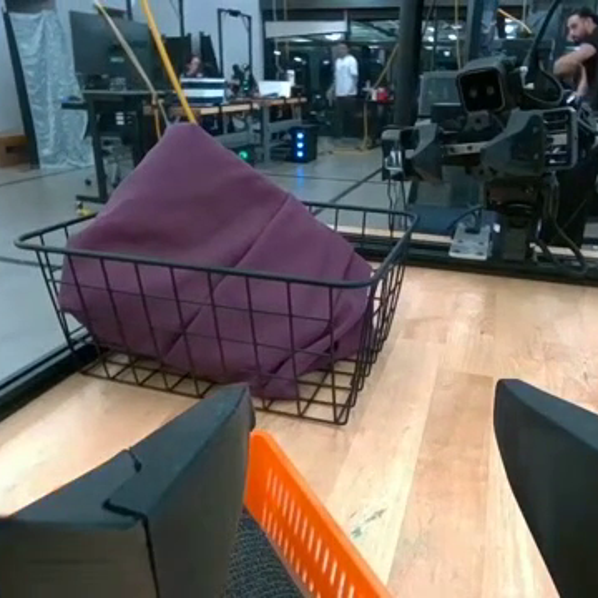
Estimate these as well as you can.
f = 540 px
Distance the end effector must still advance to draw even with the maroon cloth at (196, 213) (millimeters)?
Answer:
345
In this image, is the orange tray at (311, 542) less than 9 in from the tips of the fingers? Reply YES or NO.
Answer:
YES.
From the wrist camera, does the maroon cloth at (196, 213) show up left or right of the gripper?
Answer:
left
